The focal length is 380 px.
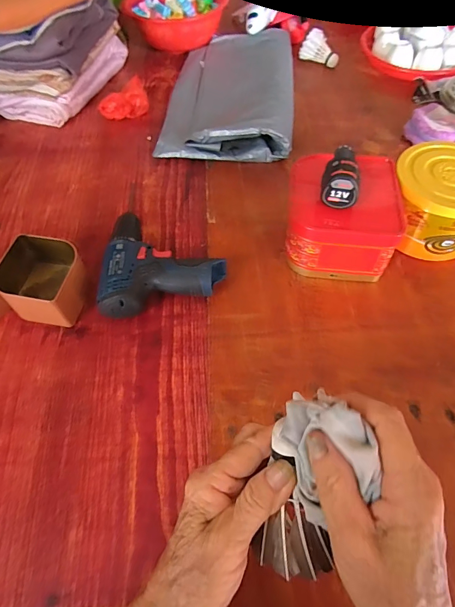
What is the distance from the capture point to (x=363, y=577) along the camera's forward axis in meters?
0.19

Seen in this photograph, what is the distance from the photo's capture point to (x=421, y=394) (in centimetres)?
43.2

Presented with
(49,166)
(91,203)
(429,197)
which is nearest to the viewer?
(429,197)

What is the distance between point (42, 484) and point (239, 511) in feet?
0.92

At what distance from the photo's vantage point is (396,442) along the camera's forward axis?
196 millimetres

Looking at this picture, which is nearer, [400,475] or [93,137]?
[400,475]

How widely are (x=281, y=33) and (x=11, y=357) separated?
2.838 ft

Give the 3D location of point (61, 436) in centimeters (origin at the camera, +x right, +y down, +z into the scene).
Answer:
(-18.7, 15.0, 42.8)

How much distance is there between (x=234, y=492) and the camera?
234 millimetres

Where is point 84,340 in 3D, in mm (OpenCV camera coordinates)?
(-185, 49, 493)

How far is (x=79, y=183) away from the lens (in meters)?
0.65

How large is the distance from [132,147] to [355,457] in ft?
2.23

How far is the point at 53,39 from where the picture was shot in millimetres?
666

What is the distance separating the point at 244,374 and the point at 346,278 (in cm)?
19.7

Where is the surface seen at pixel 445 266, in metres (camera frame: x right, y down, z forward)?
(0.303, -0.051, 0.527)

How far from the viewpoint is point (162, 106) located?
2.568 ft

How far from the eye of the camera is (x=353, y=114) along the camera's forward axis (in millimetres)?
750

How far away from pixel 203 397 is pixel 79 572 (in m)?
0.20

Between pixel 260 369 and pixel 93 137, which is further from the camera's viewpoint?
pixel 93 137

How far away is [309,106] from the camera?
76.6 centimetres

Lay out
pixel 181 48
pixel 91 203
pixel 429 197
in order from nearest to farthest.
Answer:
pixel 429 197 < pixel 91 203 < pixel 181 48

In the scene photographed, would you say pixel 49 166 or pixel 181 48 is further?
pixel 181 48

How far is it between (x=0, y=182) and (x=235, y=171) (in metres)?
0.41
